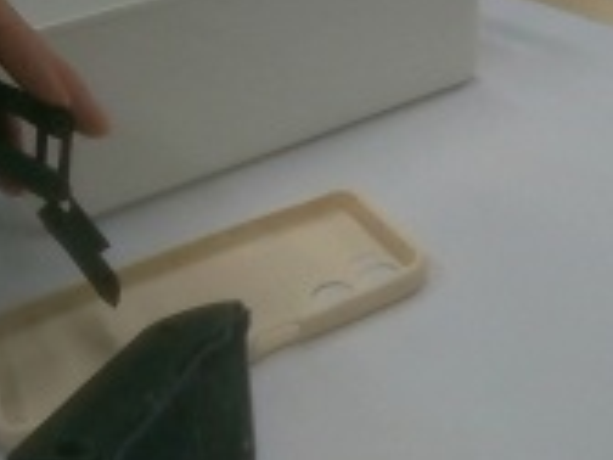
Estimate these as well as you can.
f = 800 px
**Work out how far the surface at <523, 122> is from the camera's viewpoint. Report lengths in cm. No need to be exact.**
~43 cm

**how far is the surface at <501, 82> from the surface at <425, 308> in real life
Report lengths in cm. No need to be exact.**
~22 cm

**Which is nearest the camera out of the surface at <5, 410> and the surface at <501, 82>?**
the surface at <5, 410>

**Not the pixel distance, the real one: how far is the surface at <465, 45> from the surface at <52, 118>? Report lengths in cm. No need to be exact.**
~26 cm

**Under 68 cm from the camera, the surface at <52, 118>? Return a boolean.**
true

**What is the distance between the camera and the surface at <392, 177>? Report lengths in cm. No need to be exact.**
~40 cm

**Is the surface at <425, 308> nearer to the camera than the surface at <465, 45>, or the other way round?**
the surface at <425, 308>

